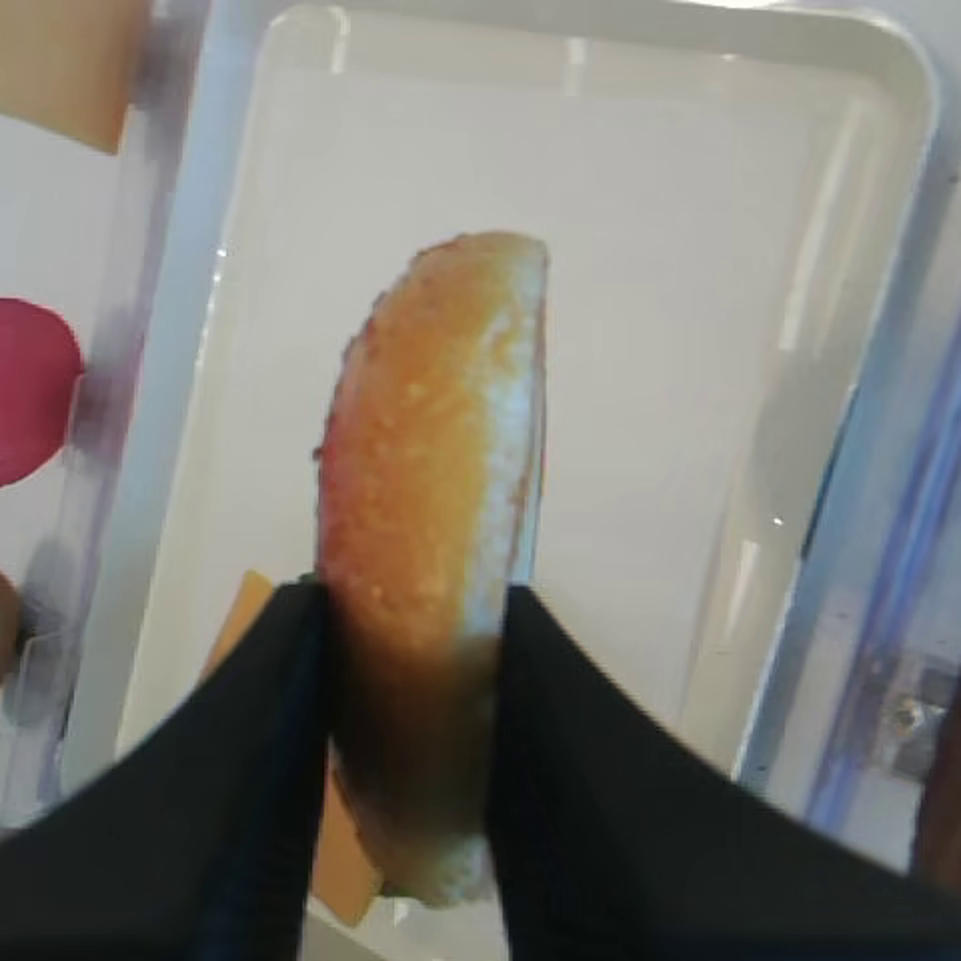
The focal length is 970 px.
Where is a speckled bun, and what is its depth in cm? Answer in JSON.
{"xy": [433, 431], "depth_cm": 10.3}
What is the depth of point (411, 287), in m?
0.117
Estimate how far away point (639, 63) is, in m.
0.322
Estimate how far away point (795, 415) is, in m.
0.302
